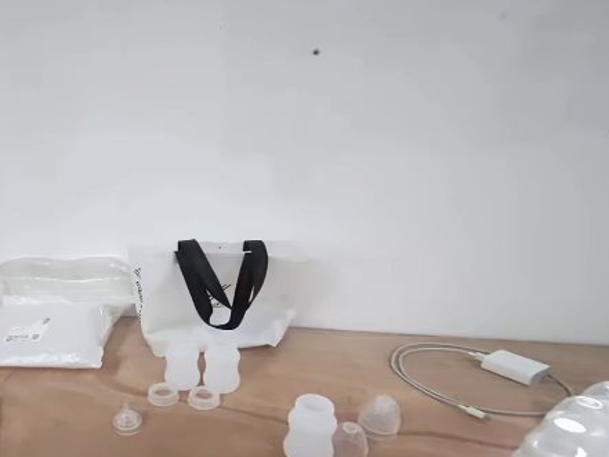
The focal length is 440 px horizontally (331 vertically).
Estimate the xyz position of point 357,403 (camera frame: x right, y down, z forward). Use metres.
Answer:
(0.070, 0.316, 0.633)

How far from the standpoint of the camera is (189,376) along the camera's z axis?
0.598m

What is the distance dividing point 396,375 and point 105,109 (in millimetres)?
694

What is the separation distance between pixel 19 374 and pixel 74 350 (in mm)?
107

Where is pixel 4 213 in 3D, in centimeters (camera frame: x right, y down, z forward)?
(-55.7, -4.7, 72.2)

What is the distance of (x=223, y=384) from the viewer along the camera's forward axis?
23.48 inches

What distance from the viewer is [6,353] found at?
56.9cm

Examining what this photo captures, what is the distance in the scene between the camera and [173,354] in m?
0.591

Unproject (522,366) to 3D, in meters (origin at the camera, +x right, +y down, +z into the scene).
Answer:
(0.301, 0.273, 0.772)

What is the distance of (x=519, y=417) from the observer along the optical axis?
663 mm

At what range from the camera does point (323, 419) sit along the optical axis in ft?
1.582

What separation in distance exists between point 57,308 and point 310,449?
527 mm

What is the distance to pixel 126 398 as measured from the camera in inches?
22.03

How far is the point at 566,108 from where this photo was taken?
792 mm

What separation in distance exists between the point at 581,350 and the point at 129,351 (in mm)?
761

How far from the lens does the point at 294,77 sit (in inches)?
27.63
